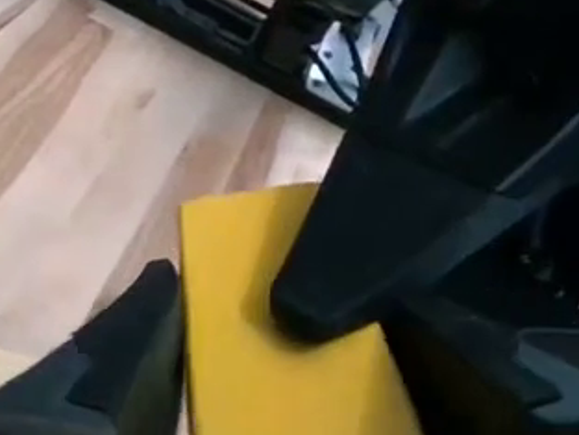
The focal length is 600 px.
Q1. Depth estimate for the surface at (26, 319), please. (in cm) A rough figure will do. Answer in JSON.
A1. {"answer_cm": 34}

Q2. Straight-line distance, the surface at (34, 197) to the surface at (113, 248)? (in cm) A rough figure will do. Answer in JSON.
A2. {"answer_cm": 6}

Q3. Please tell me the depth of the surface at (481, 223) as seen from the camera. (in cm) A rough figure will do. Answer in JSON.
A3. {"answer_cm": 10}

Q4. Which is the far one, the surface at (322, 202) or the surface at (19, 339)? Answer in JSON.
A4. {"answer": "surface at (19, 339)"}

